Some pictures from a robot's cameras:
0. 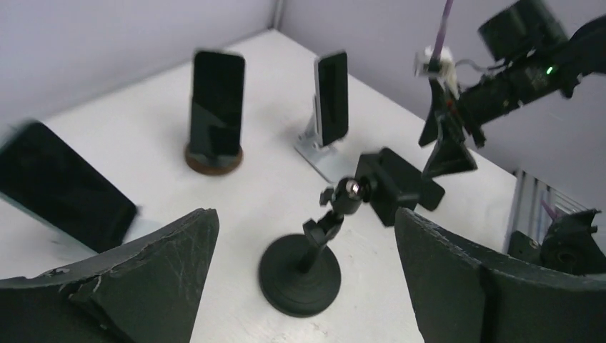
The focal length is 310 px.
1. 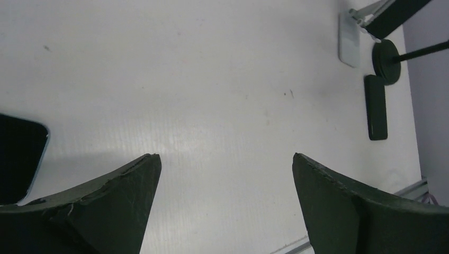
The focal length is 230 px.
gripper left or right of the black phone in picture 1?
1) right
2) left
1
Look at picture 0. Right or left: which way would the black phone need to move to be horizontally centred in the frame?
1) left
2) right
2
